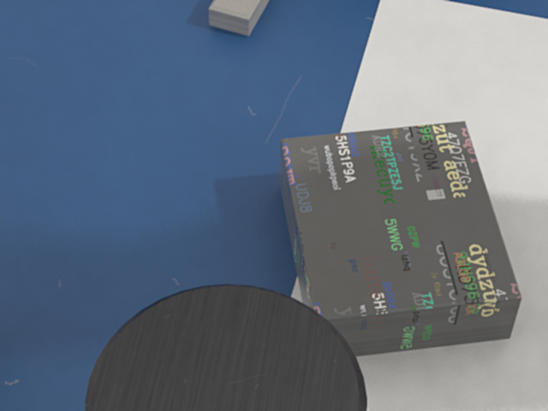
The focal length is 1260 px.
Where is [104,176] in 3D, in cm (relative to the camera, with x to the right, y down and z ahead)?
(-6.8, -1.1, 50.4)

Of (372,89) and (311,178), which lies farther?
(372,89)

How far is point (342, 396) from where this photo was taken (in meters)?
0.295

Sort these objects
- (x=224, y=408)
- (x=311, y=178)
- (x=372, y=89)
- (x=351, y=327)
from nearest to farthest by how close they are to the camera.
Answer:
(x=224, y=408) < (x=351, y=327) < (x=311, y=178) < (x=372, y=89)

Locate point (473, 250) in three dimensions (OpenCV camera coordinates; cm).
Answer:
(7.1, 1.6, 44.8)

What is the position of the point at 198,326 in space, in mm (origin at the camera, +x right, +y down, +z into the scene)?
(-18, 29, 306)

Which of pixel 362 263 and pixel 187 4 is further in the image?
pixel 187 4

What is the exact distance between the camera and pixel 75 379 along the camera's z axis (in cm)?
44.5

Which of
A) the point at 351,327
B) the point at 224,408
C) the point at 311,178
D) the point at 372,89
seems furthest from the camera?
the point at 372,89

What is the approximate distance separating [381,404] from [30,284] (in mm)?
138

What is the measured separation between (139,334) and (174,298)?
0.043 feet

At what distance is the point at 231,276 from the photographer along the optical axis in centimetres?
47.4

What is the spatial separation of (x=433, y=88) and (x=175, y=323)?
259 mm

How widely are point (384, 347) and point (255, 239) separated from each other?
2.75 inches

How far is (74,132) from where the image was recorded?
518 mm

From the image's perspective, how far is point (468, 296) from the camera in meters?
0.435

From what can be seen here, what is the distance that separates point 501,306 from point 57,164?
0.613 ft

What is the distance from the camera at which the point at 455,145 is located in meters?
0.479

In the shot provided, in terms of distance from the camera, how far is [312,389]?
0.971 feet

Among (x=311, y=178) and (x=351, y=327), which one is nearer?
(x=351, y=327)

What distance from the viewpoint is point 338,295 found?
0.435 metres

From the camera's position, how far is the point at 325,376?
0.298 m
